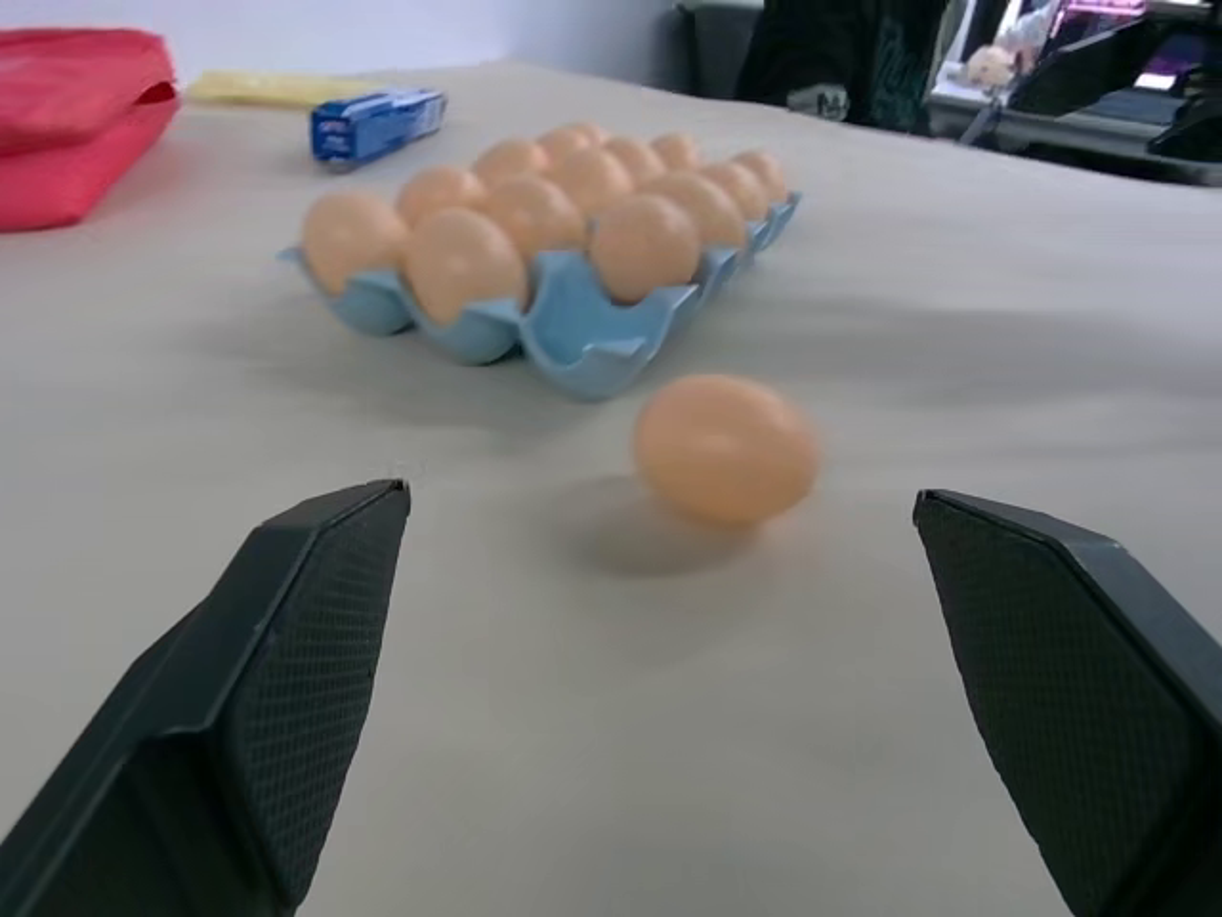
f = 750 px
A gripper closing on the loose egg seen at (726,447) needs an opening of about 0.050 m.
